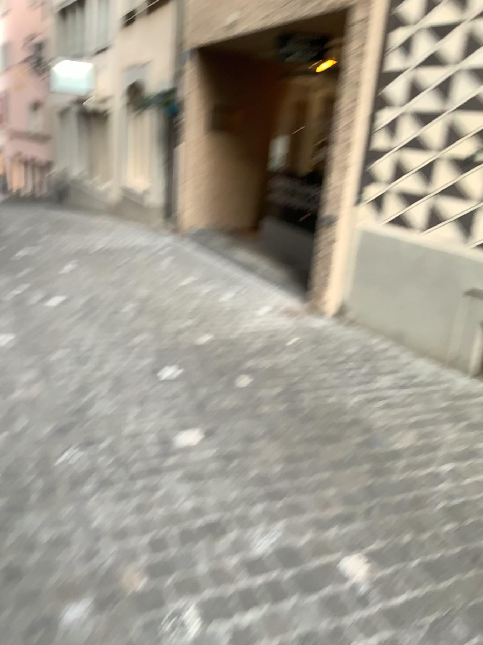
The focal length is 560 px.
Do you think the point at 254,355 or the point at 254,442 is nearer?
the point at 254,442

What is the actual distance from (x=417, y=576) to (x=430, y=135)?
2867 mm

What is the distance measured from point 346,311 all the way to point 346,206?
84 centimetres

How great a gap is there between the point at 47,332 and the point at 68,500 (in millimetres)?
2059

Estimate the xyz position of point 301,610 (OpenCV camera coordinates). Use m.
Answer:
(0.18, 0.88, 1.70)

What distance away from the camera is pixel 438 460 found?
102 inches

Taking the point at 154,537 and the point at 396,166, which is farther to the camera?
the point at 396,166

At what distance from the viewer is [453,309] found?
11.9 ft

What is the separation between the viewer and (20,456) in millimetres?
2415

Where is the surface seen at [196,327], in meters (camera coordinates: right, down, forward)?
(-0.34, 0.04, 4.28)

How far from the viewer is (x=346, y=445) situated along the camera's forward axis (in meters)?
2.68

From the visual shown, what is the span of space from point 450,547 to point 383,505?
297mm

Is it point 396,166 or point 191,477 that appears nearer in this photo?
point 191,477

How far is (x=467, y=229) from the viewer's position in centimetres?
350

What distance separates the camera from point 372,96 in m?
4.13

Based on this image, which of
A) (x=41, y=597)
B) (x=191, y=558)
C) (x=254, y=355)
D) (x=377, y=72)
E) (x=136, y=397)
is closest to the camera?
(x=41, y=597)

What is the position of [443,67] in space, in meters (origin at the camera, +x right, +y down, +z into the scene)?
(1.29, -1.63, 3.59)

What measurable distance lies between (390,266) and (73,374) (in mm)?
2345

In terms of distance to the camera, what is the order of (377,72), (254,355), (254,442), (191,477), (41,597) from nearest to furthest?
(41,597) < (191,477) < (254,442) < (254,355) < (377,72)

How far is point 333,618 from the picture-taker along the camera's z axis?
1.68 m

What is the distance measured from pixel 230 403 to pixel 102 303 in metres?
2.11

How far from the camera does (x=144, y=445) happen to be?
8.43ft

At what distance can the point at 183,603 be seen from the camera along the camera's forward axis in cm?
171
